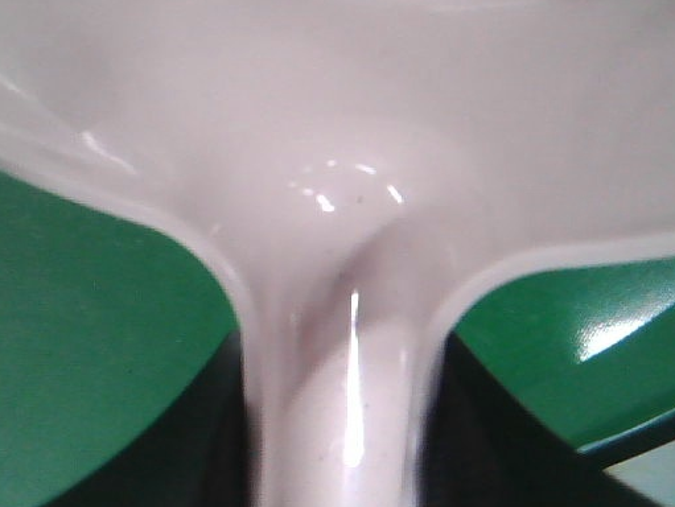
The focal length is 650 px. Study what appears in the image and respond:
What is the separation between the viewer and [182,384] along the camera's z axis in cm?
28.6

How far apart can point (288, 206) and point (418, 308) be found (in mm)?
31

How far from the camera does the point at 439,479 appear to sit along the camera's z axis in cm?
7.4

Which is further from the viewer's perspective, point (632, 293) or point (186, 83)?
point (632, 293)

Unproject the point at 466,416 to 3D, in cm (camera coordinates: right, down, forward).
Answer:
(1.7, 2.1, 8.8)

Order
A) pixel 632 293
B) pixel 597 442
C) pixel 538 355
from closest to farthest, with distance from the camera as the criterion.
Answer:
pixel 632 293, pixel 538 355, pixel 597 442

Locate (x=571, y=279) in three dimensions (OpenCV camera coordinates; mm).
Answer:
(73, 8, 205)

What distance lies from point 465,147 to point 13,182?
0.155 meters

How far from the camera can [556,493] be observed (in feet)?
0.235

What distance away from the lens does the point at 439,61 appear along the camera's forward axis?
118mm

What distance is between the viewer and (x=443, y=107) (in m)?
0.122

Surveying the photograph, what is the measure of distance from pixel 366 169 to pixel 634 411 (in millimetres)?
186

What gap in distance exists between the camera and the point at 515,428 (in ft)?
0.272

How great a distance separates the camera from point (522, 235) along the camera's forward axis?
144 millimetres

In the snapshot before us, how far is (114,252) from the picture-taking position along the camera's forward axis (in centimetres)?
21.4

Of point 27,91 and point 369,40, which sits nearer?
point 369,40

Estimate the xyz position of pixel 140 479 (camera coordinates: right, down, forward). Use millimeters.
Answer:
(-21, 24, 73)

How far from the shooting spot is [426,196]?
0.124 metres

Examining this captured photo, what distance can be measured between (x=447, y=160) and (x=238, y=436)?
6.9 cm

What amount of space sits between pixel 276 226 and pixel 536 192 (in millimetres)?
53

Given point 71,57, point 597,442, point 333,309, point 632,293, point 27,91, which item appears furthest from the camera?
point 597,442

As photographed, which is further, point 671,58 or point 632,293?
point 632,293

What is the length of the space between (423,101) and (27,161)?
0.457 ft
